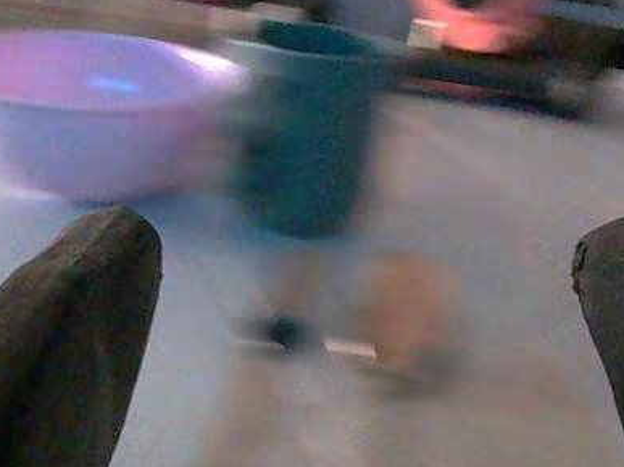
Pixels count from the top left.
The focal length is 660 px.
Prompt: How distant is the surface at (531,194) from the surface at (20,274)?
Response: 14.8 in

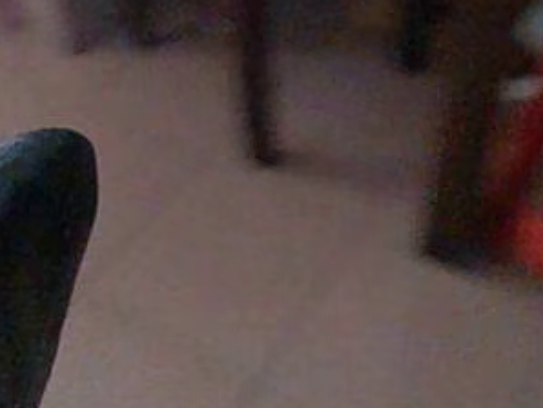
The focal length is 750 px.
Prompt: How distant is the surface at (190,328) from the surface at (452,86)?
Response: 16.7 in

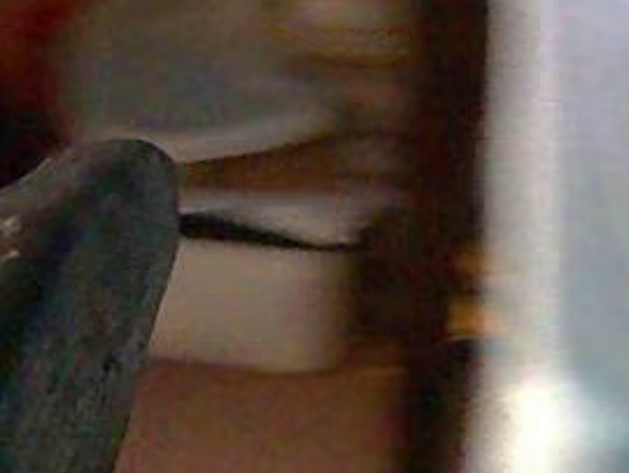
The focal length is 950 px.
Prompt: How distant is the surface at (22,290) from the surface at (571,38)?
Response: 11.7 in

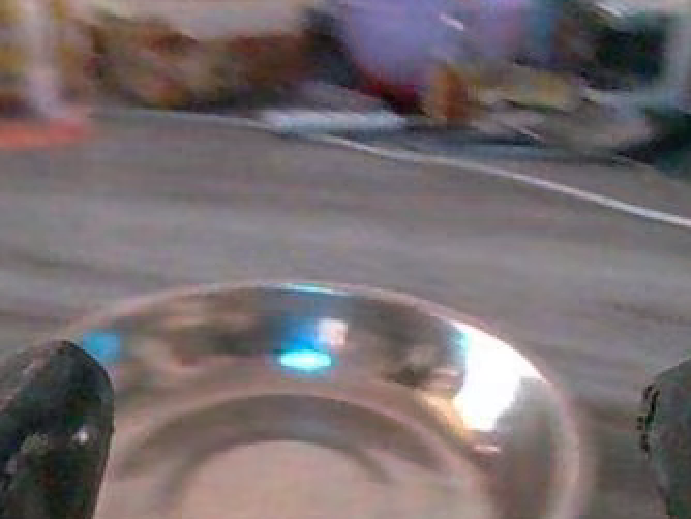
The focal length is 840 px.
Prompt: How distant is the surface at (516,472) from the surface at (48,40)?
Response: 15.8 in

